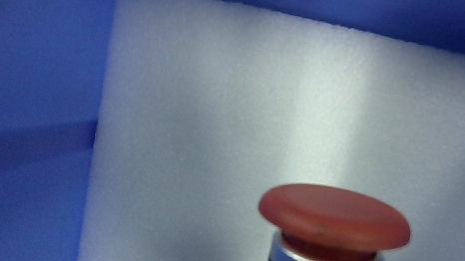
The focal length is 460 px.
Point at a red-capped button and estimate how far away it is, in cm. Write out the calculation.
Location: (333, 224)
Edge pixels: (260, 210), (408, 239)
Size in pixels = sqrt((408 - 260)**2 + (239 - 210)**2) = 151 px
Real size ~ 4.2 cm
Depth = focal length * real size / size in pixels = 460 * 4.2 / 151 = 12.8 cm
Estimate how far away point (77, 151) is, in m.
0.166
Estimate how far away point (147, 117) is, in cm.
17.8
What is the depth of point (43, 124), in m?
0.139
